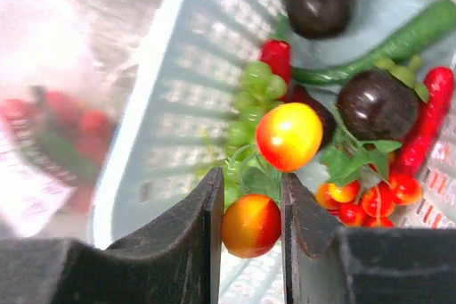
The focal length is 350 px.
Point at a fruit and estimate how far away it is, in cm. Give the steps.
Pixel: (250, 227)
Opposite edges: (251, 194), (251, 258)
Apparent size = 258 - 194 = 64 px
True size ≈ 2.4 cm
Distance from the camera = focal length * true size / apparent size = 350 * 2.4 / 64 = 13.1 cm
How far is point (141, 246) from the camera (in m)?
0.071
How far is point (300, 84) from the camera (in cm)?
32.3
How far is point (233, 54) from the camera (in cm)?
25.9
